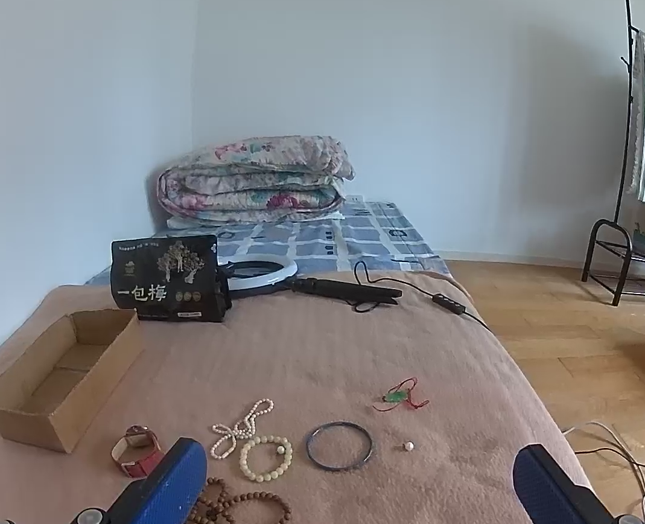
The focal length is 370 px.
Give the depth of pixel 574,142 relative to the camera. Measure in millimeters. 1695
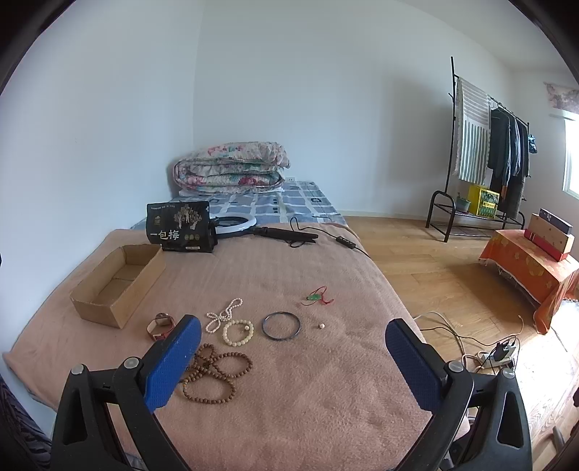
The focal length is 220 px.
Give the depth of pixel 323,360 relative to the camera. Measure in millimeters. 325
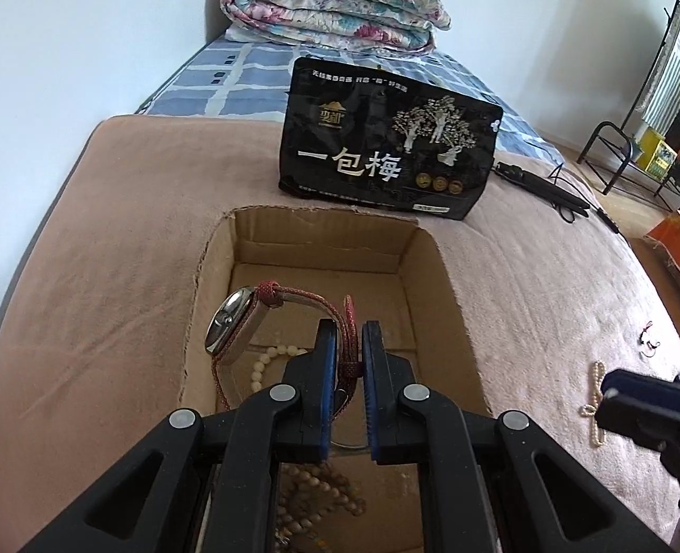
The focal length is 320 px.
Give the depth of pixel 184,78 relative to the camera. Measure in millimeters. 563
